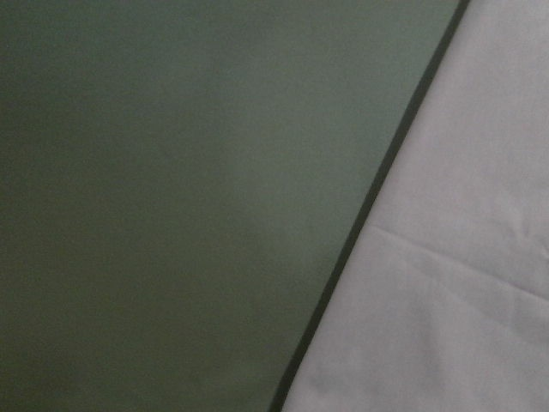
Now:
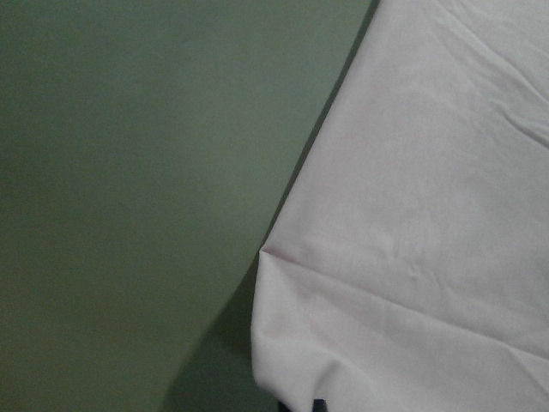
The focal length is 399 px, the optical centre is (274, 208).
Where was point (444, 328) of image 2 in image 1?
out of view
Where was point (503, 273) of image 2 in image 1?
out of view
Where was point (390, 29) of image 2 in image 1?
out of view
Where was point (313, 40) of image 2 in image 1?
out of view
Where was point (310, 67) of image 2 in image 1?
out of view
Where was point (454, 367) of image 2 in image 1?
out of view
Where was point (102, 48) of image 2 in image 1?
out of view
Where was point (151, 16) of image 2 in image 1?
out of view
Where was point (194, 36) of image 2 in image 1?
out of view
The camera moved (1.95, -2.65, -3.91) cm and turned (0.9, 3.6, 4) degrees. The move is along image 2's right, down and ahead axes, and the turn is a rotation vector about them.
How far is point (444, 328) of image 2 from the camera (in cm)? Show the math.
Match in image 1: out of view, so can't triangulate
Depth by eye ≈ 20.7 cm
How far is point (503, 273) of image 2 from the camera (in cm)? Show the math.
Match in image 1: out of view, so can't triangulate
Depth by eye ≈ 21.4 cm
